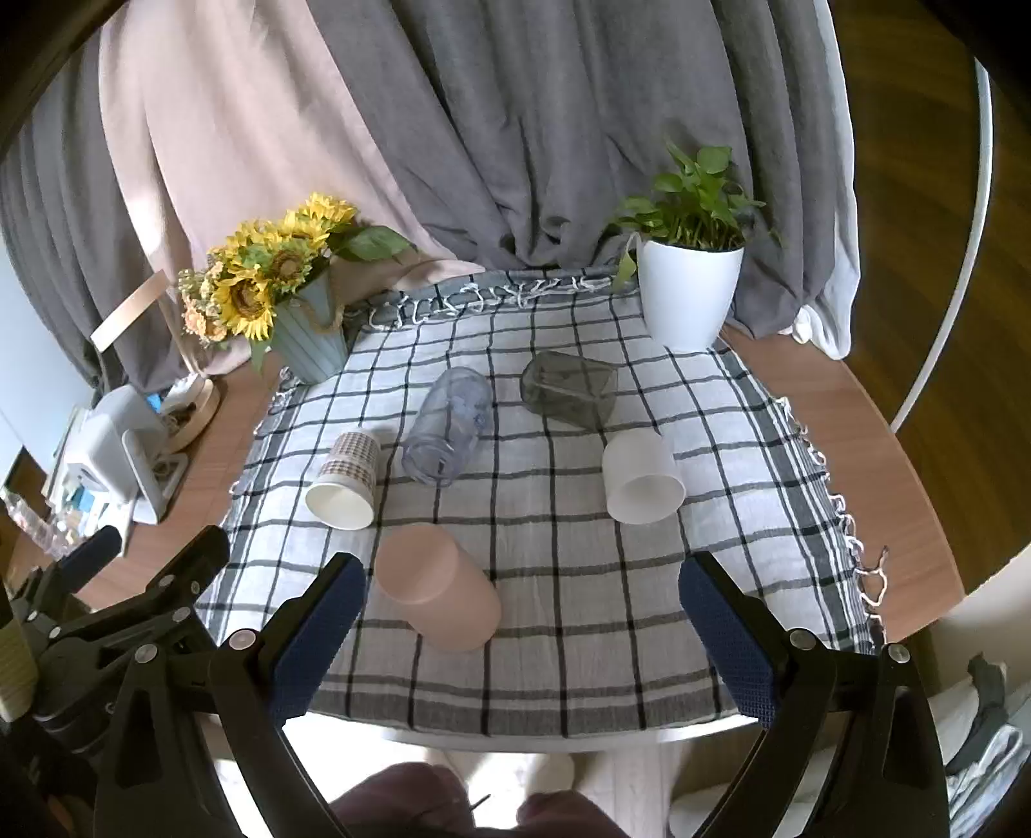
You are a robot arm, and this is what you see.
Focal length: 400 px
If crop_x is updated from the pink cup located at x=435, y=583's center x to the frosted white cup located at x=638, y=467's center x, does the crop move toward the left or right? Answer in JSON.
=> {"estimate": "right"}
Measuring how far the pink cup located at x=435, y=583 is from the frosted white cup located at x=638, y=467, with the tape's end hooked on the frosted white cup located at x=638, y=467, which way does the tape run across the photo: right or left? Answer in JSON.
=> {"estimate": "left"}
